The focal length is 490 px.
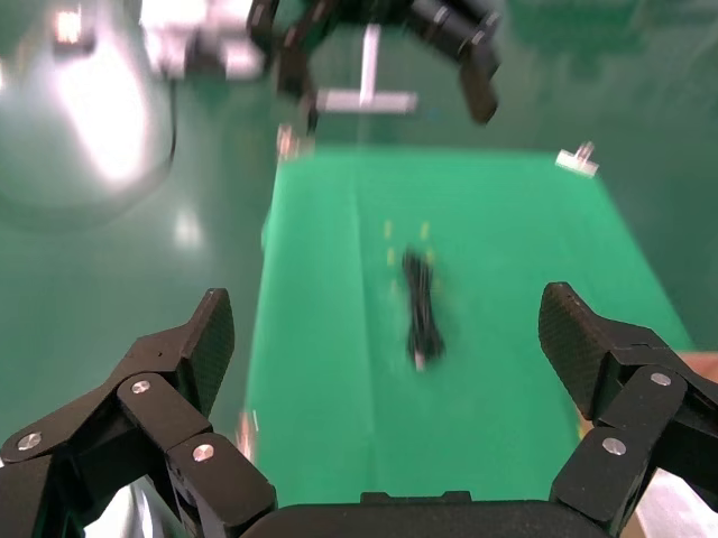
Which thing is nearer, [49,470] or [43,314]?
[49,470]

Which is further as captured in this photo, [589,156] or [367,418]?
[589,156]

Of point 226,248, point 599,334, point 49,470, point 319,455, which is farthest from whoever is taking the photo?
point 226,248

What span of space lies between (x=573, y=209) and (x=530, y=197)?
71 mm

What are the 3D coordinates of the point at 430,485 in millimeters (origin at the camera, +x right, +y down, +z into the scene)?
(71, 216, 484)

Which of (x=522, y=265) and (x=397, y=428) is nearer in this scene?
(x=397, y=428)

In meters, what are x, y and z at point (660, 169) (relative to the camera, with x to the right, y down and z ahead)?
(0.537, -0.177, 0.872)

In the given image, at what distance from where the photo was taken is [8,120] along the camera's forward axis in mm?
762

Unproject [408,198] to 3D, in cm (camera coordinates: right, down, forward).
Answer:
(7.6, -10.6, 74.8)

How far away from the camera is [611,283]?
684mm

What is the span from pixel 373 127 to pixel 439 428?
53.6cm

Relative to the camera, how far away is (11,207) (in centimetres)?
65.4

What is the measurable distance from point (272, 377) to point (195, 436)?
471mm

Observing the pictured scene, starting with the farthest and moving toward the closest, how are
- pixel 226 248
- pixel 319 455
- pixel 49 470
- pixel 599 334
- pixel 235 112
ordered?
pixel 235 112 > pixel 226 248 > pixel 319 455 > pixel 599 334 > pixel 49 470

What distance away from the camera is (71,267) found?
60.4 cm

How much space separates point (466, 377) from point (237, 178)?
43.7 centimetres

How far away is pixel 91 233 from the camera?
639mm

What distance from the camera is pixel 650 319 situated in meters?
0.651

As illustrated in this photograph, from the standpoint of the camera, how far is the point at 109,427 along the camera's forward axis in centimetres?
9.5

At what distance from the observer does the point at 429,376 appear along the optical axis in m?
0.562

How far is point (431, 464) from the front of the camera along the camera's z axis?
0.498m

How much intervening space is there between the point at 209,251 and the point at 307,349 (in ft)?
0.640

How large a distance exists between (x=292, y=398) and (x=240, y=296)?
15.1cm
